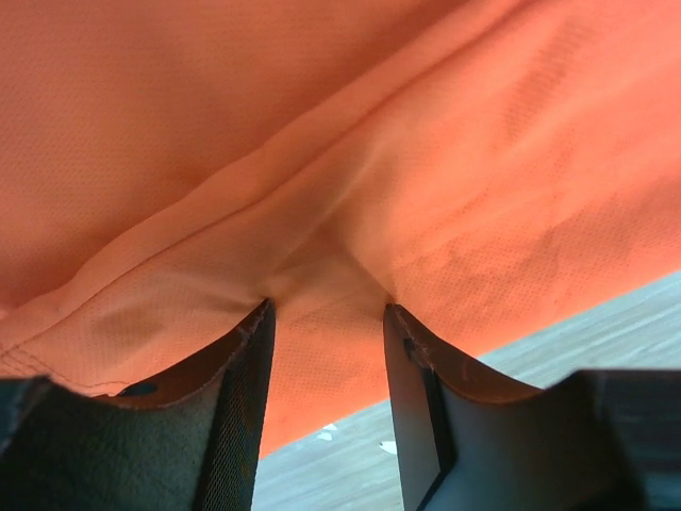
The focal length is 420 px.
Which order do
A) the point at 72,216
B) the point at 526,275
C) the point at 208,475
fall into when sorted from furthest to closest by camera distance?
the point at 526,275
the point at 72,216
the point at 208,475

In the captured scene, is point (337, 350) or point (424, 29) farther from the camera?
point (337, 350)

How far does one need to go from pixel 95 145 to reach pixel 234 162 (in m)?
0.036

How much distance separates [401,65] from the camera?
4.05 inches

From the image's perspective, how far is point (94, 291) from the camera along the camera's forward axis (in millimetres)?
133

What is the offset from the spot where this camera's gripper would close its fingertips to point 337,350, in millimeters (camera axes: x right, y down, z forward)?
(2, 18, 13)

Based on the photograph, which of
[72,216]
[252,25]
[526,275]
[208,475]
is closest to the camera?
[208,475]

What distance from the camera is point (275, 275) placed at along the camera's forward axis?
0.140m

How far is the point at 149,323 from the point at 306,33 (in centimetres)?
10.5

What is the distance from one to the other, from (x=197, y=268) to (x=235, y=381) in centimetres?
5.7

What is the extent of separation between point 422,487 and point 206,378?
4.9 centimetres

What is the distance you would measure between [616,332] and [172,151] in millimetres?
190

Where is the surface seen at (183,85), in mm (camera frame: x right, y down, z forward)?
(-39, -42, 102)

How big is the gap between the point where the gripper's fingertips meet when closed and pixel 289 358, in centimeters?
2.9

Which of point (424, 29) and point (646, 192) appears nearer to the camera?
point (424, 29)

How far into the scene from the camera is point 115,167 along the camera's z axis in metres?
0.114

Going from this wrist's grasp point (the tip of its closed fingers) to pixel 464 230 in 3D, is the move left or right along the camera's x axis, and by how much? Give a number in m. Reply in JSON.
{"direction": "right", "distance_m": 0.044}

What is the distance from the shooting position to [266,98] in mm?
106

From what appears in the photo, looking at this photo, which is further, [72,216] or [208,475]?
[72,216]

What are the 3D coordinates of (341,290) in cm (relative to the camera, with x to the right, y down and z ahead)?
(0.0, 1.1, 14.7)

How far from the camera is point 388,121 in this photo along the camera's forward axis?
0.109m

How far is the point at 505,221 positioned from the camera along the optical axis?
13.7 cm

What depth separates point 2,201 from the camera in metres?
0.116

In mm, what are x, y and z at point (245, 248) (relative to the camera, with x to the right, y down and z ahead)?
(-30, -3, 130)

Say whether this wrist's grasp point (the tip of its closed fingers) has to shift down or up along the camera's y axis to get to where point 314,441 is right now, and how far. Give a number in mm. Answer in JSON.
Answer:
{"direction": "down", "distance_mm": 79}

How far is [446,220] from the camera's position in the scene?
0.134 metres
